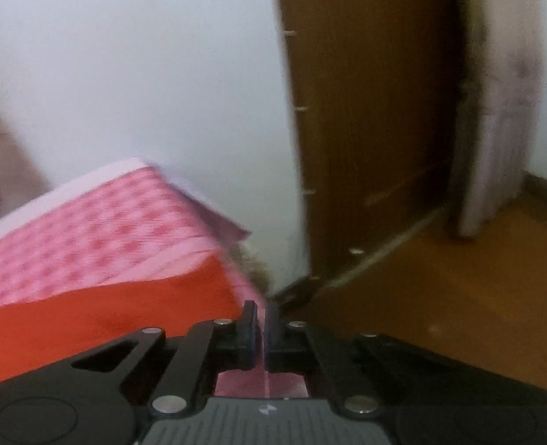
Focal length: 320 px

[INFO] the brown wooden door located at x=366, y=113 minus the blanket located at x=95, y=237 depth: 313mm.
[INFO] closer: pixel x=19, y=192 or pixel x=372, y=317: Pixel x=19, y=192.
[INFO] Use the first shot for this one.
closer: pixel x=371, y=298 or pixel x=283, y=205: Pixel x=283, y=205.
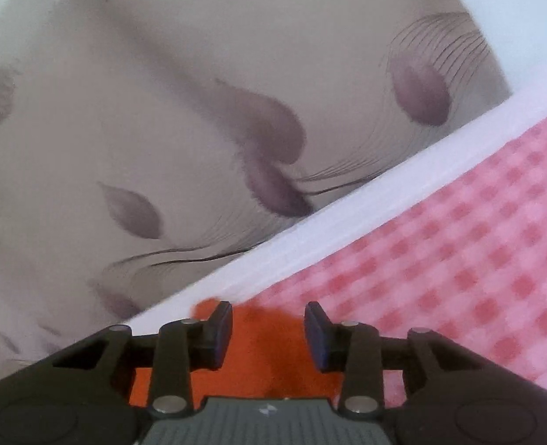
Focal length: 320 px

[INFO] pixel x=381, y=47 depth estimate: 228mm.
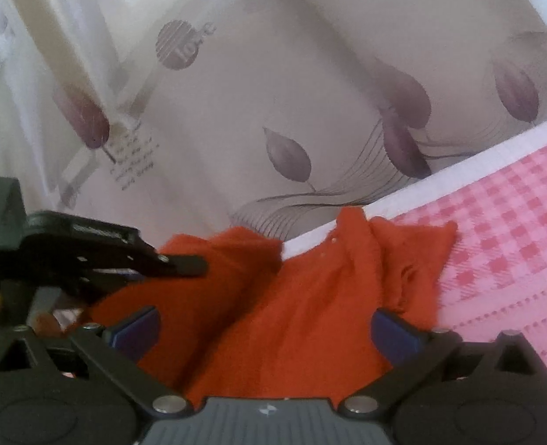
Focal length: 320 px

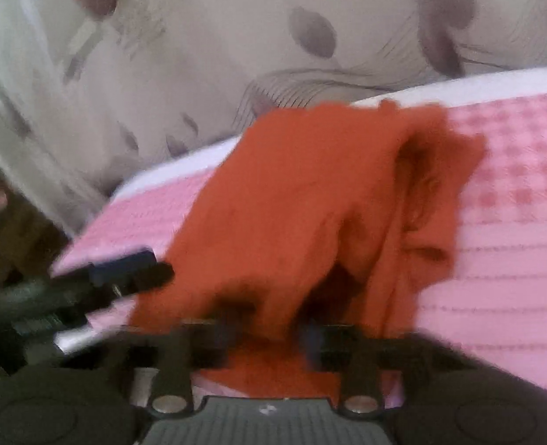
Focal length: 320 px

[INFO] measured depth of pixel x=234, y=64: 440mm.
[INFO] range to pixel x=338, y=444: 42mm.
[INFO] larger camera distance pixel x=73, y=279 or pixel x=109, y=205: Pixel x=109, y=205.
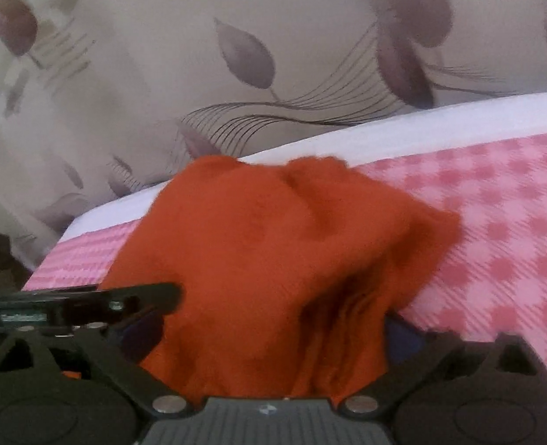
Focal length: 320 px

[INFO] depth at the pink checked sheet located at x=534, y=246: 119mm.
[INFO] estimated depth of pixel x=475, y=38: 195mm.
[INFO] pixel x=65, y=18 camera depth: 301mm.
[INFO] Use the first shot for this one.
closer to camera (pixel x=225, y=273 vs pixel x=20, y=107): Pixel x=225, y=273.
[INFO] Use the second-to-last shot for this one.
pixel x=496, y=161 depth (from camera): 192mm.
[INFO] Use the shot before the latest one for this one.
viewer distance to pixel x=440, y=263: 158mm.
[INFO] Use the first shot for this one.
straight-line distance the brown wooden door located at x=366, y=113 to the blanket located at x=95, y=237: 508mm.
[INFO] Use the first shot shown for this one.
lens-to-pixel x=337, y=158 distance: 583mm.
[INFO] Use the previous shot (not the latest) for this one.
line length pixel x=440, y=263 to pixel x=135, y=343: 151mm.
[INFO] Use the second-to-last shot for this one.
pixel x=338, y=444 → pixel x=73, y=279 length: 170mm.
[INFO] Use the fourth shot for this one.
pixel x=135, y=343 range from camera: 82mm.
